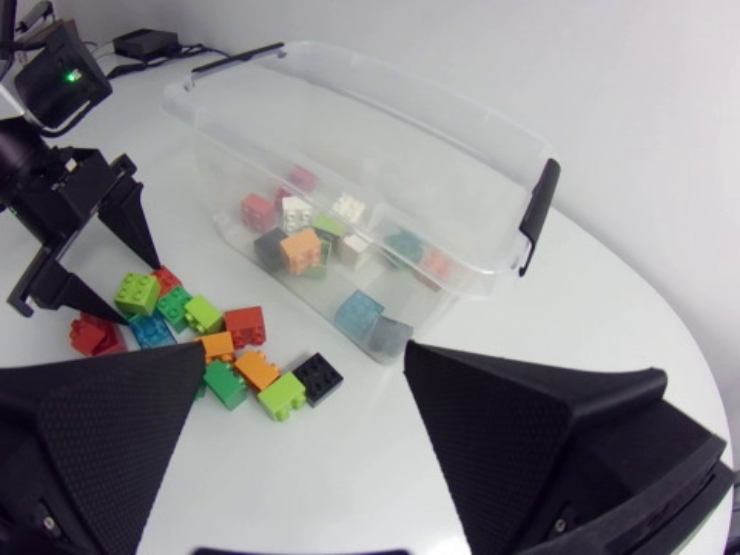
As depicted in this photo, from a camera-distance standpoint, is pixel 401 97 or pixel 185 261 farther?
pixel 185 261

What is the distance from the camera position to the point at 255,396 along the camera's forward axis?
0.264 metres

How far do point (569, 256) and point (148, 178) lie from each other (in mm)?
597

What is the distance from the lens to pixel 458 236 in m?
0.350

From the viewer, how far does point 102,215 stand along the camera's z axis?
0.237 m

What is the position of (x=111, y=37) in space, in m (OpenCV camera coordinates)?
(-1.070, -1.052, 0.937)

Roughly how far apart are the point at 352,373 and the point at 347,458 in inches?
2.93

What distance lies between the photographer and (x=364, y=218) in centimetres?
16.5

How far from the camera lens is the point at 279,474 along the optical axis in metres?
0.232

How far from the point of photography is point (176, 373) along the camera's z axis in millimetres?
74

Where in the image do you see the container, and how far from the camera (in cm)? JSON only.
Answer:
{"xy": [355, 114], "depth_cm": 33.3}

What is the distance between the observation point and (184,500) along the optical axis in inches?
7.86

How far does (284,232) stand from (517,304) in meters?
0.269

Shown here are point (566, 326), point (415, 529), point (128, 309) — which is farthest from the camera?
point (566, 326)

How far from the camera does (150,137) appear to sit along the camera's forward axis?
1.468 ft

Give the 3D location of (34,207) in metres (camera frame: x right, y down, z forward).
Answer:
(-0.220, -0.045, 0.149)

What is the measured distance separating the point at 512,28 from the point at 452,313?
411 mm

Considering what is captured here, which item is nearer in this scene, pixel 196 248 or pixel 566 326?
pixel 196 248
